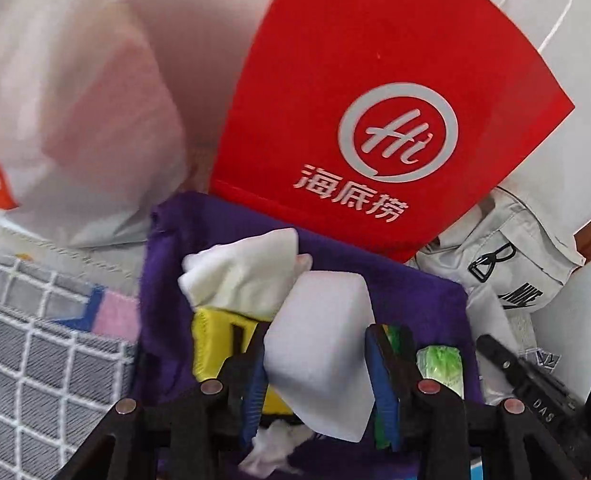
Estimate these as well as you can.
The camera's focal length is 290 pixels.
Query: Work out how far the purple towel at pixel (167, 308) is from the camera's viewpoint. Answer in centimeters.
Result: ~19 cm.
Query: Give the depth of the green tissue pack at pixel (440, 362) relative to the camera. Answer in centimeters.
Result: ~25 cm.
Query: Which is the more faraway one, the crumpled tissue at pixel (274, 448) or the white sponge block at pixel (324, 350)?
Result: The crumpled tissue.
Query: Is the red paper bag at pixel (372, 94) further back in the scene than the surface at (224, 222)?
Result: No.
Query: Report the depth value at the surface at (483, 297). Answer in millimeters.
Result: ~214 mm.
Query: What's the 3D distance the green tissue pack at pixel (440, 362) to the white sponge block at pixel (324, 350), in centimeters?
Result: ~22 cm.
